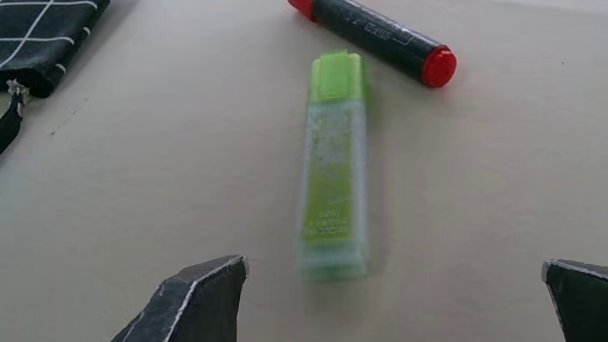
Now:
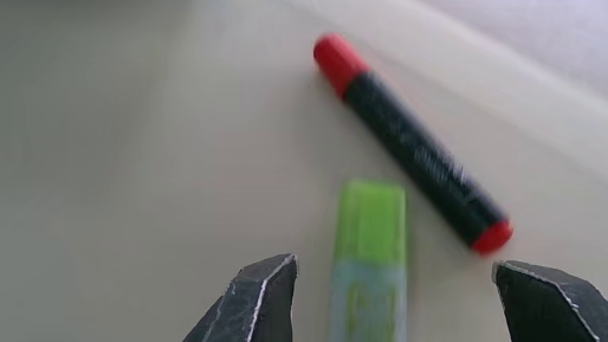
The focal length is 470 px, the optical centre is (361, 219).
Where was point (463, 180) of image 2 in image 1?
[402, 33]
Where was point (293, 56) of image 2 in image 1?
[270, 8]
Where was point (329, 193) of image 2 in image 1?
[303, 79]
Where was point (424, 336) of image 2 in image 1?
[381, 145]
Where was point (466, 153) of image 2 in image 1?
[415, 23]
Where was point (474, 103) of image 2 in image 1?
out of view
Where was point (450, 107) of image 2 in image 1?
out of view
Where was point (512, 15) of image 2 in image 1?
out of view
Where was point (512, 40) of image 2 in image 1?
out of view
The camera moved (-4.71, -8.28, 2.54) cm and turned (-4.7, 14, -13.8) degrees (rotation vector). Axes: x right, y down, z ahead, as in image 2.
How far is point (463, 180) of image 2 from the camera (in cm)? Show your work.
In image 1: (402, 33)
Lens distortion: small
With the camera's turn undone = (402, 33) rotated by (4.7, -14, 13.8) degrees = (337, -10)
Parallax in y = -10 - 180 = -190 px
Pixels from centre = -10 - 219 = -229 px
Depth = (focal length * move down - pixels from centre * move ahead) / parallax = (470 * (-8.28) - (-229) * 2.54) / (-190) = (-3891.6 - (-581.66)) / (-190) = -3309.94 / (-190) = 17.4 cm
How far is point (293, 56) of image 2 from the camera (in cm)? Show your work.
In image 1: (270, 8)
Lens distortion: small
With the camera's turn undone = (270, 8) rotated by (4.7, -14, 13.8) degrees = (203, -89)
Parallax in y = -89 - 56 = -145 px
Pixels from centre = -89 - 219 = -308 px
Depth = (focal length * move down - pixels from centre * move ahead) / parallax = (470 * (-8.28) - (-308) * 2.54) / (-145) = (-3891.6 - (-782.32)) / (-145) = -3109.28 / (-145) = 21.4 cm
